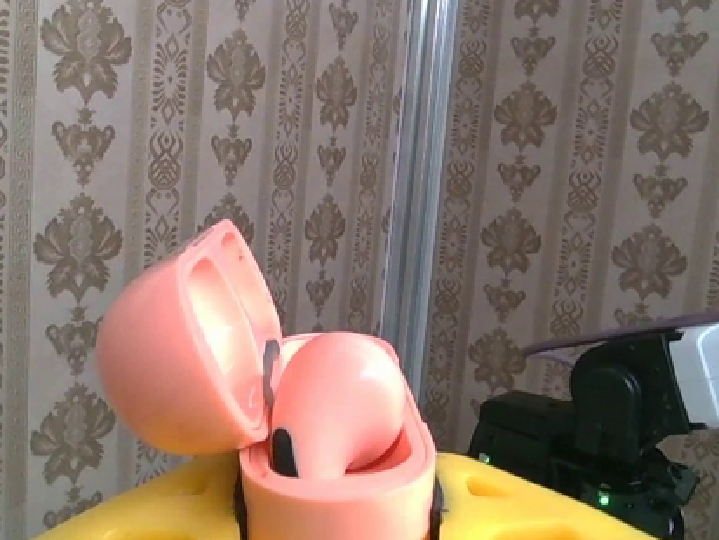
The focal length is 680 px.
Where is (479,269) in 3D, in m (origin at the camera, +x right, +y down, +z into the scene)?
(0.134, -0.002, 0.773)

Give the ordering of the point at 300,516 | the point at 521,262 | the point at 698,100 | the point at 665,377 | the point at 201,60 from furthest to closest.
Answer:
the point at 521,262
the point at 698,100
the point at 201,60
the point at 665,377
the point at 300,516

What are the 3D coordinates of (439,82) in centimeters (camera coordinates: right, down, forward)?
(9.0, -21.2, 76.4)

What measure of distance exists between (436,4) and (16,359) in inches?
22.34

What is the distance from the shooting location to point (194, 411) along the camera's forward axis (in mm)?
64

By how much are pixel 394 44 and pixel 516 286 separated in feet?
0.974

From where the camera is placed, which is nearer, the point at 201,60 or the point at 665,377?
the point at 665,377

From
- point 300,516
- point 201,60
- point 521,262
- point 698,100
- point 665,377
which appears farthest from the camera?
point 521,262

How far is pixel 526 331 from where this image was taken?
750 millimetres

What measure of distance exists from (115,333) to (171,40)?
47.3 cm

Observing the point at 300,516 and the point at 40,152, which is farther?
the point at 40,152

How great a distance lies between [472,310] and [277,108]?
33.4cm

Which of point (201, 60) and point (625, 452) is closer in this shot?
point (625, 452)

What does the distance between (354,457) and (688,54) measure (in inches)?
26.83

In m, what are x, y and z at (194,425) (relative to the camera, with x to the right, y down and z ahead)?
(-0.016, 0.015, 0.065)

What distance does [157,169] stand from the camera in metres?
0.499

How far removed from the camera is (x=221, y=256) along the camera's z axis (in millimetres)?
92

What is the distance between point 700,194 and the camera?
0.644 meters

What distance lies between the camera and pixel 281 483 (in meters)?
0.066

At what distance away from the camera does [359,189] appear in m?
0.730

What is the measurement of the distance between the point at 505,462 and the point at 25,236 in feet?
1.165

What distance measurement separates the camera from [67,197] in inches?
17.34

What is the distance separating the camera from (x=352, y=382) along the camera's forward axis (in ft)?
0.239
